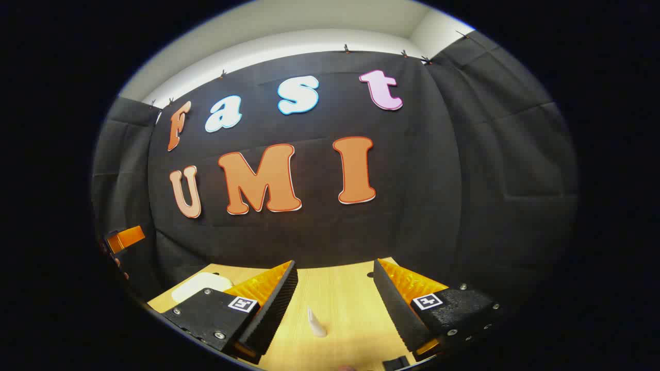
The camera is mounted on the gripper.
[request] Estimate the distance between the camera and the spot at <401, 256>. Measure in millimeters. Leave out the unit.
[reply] 724
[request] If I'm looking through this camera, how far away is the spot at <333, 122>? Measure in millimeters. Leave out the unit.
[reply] 637
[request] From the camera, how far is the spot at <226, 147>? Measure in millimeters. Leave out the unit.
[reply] 621
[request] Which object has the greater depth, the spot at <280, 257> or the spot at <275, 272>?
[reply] spot at <280, 257>
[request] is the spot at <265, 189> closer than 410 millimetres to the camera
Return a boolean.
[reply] False
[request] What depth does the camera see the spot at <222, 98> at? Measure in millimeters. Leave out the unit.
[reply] 591
